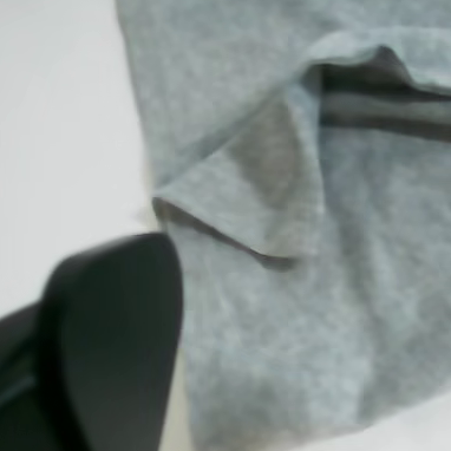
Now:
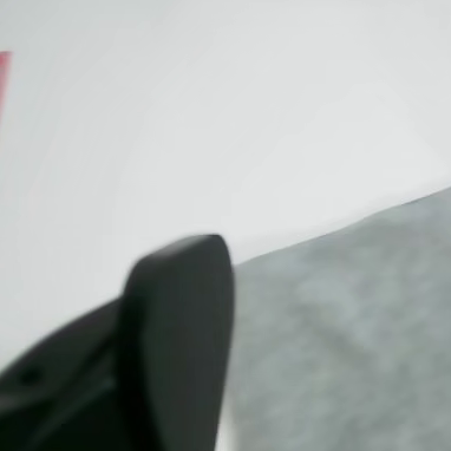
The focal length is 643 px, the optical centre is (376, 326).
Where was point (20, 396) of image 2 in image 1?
on the gripper
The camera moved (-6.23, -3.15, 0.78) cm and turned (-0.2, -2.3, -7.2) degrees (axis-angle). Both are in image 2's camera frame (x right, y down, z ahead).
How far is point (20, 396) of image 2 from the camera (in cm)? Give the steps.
In image 1: it moves with the camera, so can't triangulate
Estimated depth ≈ 7.5 cm
